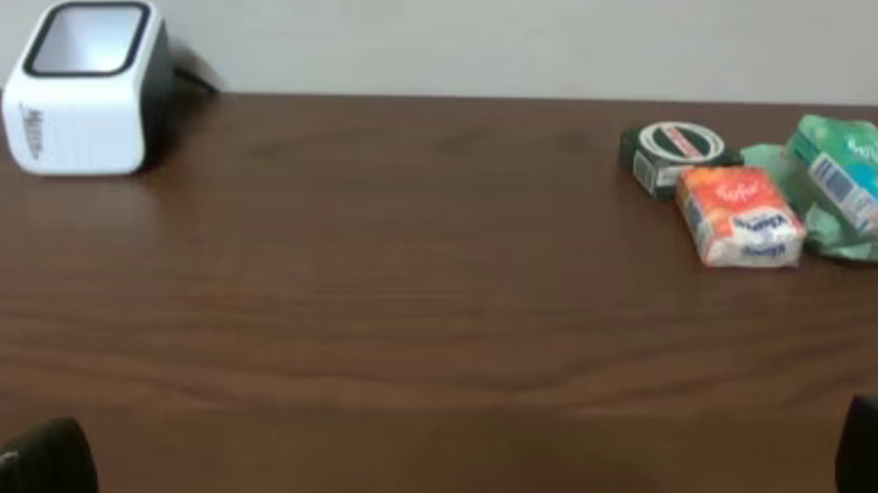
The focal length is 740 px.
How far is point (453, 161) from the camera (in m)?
0.525
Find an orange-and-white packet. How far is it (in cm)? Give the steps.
Location: (750, 234)
Edge pixels: (684, 217), (795, 217)
Size in pixels = 795 - 684 = 111 px
Physical size ≈ 6.0 cm
Depth = focal length * physical size / size in pixels = 740 * 6.0 / 111 = 40.0 cm
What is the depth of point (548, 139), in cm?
55.7
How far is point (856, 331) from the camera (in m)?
0.374
